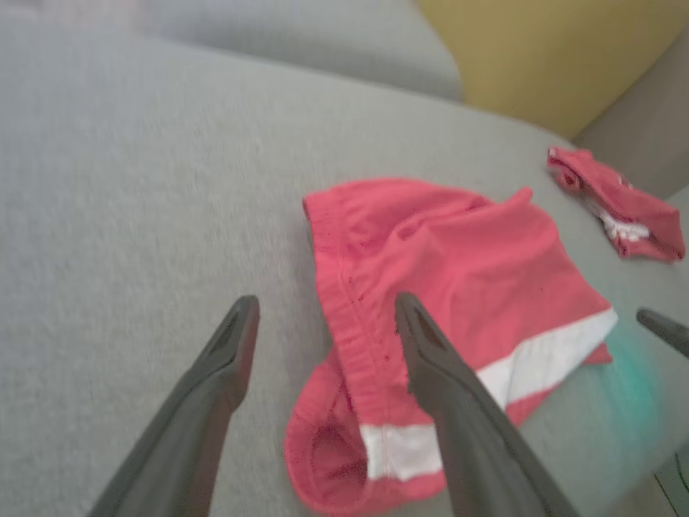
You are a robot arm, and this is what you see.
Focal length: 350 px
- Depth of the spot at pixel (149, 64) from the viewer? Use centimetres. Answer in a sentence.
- From the lens, the spot at pixel (149, 64) is about 29.0 cm away.
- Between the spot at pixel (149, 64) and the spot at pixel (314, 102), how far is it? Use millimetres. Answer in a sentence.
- As the crow flies, the spot at pixel (314, 102) to the spot at pixel (149, 64) is 149 mm.
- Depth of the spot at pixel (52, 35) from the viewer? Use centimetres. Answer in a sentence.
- The z-distance from the camera to the spot at pixel (52, 35) is 27.0 cm.
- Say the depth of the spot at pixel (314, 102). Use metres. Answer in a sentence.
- The spot at pixel (314, 102) lies at roughly 0.353 m from the camera.
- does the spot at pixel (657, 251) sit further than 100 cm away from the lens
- No
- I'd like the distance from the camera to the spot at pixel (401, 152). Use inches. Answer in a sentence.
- From the lens, the spot at pixel (401, 152) is about 13.9 in away.
